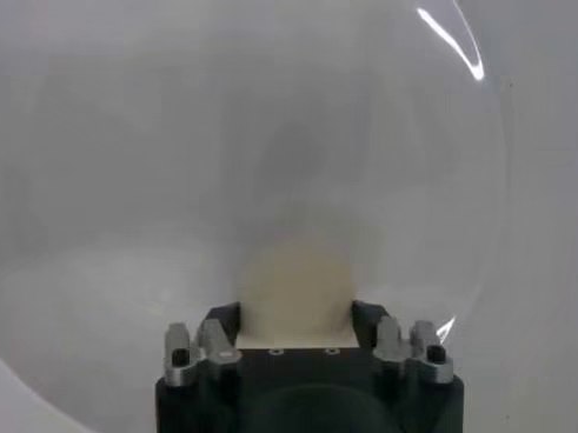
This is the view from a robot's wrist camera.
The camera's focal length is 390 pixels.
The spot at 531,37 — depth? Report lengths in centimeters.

About 27.2 centimeters.

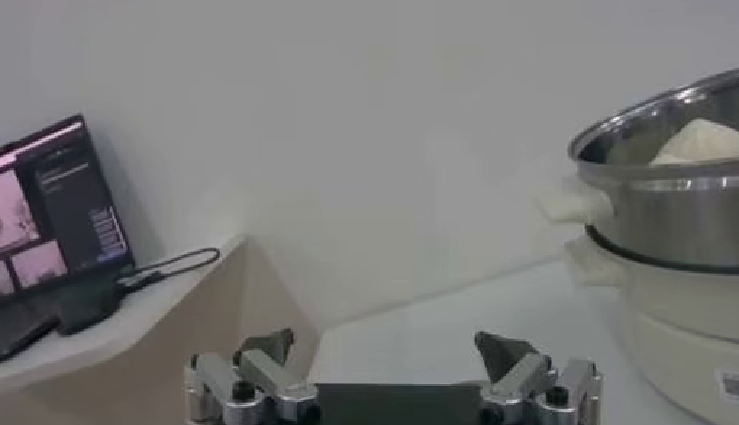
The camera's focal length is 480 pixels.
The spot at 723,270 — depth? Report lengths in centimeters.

About 29.3 centimeters.

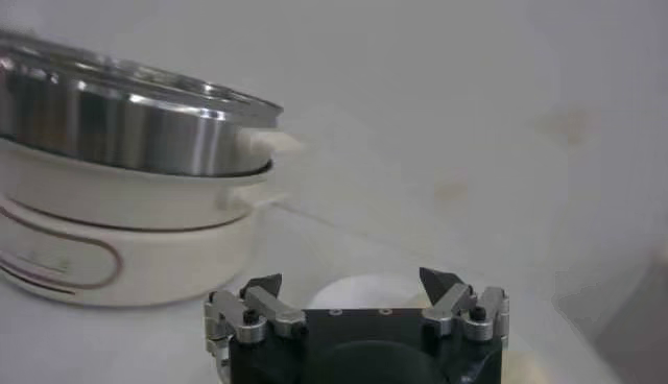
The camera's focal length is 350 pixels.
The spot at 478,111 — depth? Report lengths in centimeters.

About 60.4 centimeters.

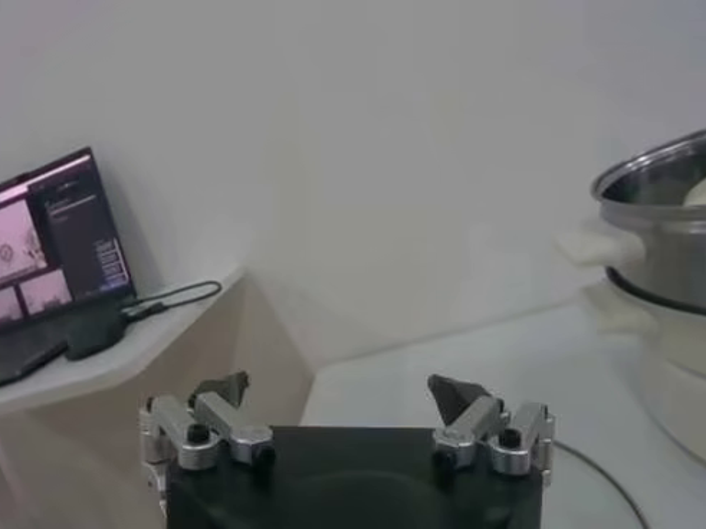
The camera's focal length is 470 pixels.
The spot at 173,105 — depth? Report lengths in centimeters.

About 69.6 centimeters.

